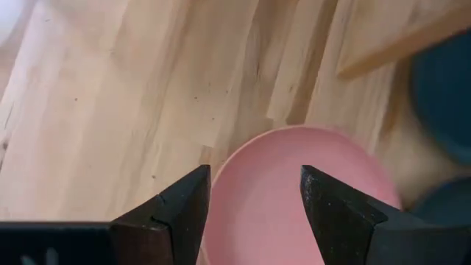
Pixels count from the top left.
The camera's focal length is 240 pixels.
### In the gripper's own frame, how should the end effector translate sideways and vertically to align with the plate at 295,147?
right by 5.5cm, down by 5.0cm

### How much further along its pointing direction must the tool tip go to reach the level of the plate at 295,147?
15.0cm

